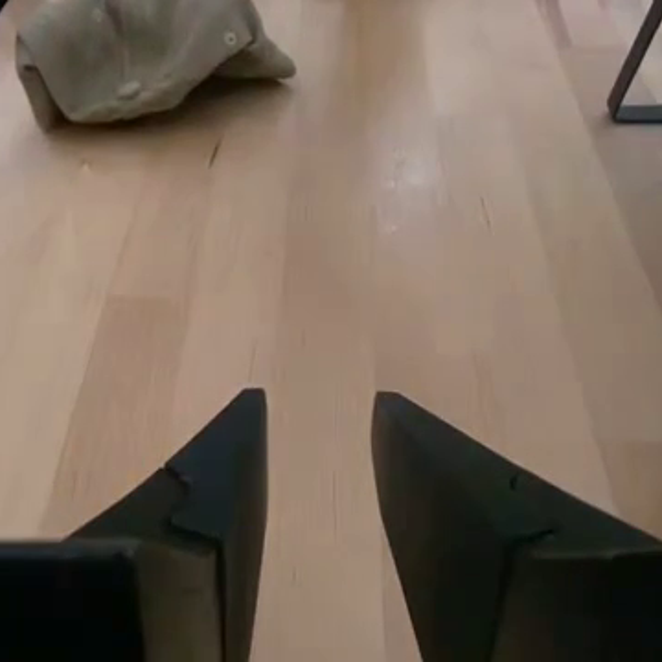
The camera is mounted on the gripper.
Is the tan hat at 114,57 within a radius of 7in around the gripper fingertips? No
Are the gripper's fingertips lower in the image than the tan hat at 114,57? Yes
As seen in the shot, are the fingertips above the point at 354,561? Yes
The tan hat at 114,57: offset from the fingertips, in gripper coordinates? Left: 4.2in; up: 3.5in; forward: 13.3in
